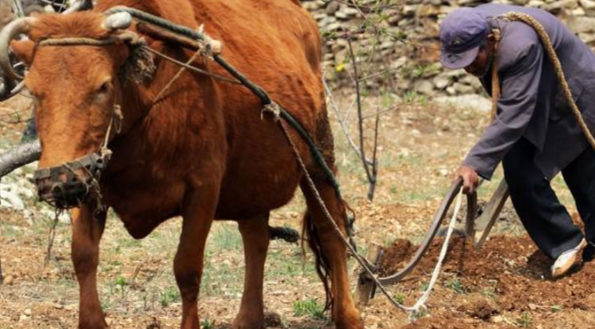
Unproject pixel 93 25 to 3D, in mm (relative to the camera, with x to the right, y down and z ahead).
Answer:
(-850, -578, 10032)

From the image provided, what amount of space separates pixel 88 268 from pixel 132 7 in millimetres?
1229

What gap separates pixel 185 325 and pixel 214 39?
4.73 feet

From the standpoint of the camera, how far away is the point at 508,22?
1479 cm

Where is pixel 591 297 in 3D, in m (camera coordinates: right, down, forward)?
(1.76, 0.80, 14.44)

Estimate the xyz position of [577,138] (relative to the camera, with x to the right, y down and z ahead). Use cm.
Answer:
(182, -17, 1572)

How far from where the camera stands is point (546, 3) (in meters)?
34.9

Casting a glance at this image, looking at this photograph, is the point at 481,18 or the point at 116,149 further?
the point at 481,18

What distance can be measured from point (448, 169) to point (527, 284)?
13.1 metres

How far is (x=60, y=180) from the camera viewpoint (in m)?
9.36

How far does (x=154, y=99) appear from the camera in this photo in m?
10.7

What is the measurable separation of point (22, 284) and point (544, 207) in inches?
138

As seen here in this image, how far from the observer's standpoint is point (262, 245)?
14.1 m

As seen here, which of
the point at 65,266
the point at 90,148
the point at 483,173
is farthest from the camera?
the point at 65,266

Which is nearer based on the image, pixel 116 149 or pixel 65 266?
pixel 116 149

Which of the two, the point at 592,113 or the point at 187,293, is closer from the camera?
the point at 187,293

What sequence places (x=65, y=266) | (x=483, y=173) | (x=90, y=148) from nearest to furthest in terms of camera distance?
(x=90, y=148) → (x=483, y=173) → (x=65, y=266)

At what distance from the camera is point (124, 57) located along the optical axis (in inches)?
400

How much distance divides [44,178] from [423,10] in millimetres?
27117

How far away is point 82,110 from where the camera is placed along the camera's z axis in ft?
31.9

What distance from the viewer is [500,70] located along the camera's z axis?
14.5 meters

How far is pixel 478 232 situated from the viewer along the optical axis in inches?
681

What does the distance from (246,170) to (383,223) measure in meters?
9.23
